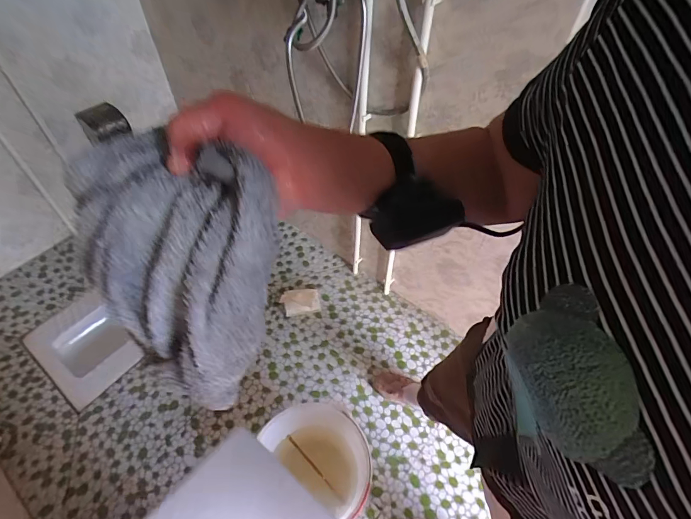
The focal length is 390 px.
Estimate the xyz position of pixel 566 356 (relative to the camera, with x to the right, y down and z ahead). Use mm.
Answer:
(110, 49, 195)

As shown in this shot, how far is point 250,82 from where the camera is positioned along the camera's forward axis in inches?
42.79

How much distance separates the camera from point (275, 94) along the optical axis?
3.813ft

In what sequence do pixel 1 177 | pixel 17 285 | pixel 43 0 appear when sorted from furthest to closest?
pixel 17 285, pixel 1 177, pixel 43 0

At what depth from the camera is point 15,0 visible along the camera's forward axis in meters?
1.026

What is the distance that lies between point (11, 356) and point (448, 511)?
1477 millimetres

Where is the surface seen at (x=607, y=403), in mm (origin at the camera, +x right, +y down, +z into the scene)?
(119, 65, 178)

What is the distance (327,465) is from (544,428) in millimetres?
1116

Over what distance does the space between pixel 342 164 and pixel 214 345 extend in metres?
0.151

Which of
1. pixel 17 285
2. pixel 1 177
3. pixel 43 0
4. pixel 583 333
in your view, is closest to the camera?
pixel 583 333

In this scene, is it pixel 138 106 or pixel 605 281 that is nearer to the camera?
pixel 605 281

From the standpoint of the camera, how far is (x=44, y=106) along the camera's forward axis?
49.52 inches

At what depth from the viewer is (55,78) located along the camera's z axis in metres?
1.234

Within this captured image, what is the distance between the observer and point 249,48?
95.3cm

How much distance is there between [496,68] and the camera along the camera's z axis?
80.3 cm

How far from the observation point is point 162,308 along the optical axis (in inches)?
9.50

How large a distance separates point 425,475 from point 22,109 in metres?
1.646

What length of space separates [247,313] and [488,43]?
2.633 feet

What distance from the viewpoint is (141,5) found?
1.396 metres

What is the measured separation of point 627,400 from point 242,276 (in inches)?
7.57

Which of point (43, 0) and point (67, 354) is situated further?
point (67, 354)

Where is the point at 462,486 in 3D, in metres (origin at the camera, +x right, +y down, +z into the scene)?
(0.330, 0.641, 1.106)

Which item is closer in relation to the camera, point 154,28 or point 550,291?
point 550,291
